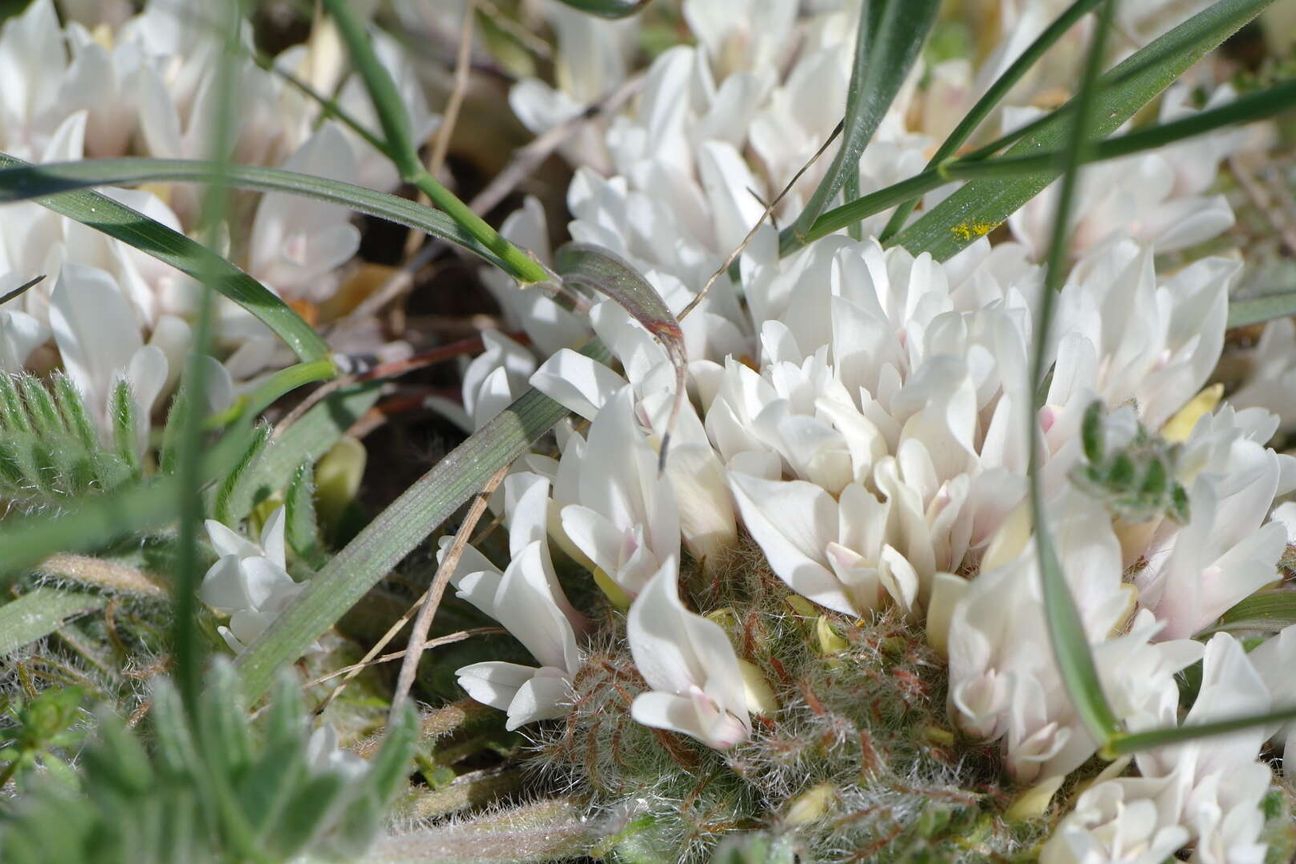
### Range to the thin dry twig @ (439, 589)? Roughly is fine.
Depth: 0.19 meters.

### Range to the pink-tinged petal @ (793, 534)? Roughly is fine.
Depth: 0.18 meters.

